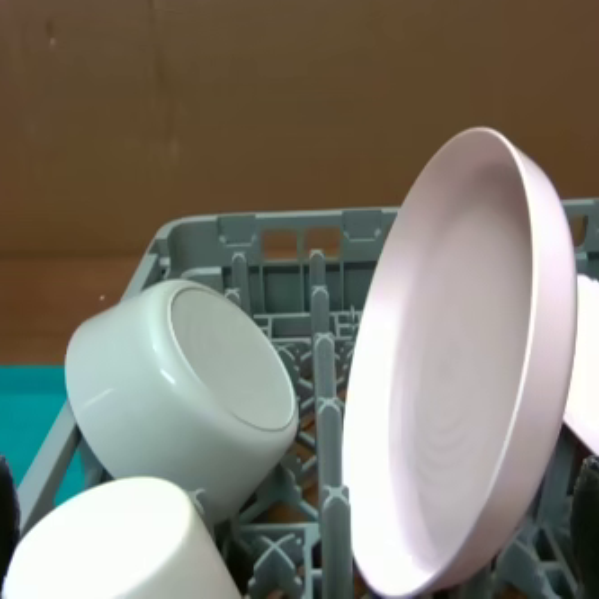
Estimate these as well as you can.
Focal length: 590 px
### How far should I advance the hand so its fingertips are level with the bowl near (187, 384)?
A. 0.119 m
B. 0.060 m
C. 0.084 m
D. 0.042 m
A

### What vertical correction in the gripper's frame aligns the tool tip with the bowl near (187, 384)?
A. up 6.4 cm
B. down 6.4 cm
B

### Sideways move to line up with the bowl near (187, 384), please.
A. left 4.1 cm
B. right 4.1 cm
A

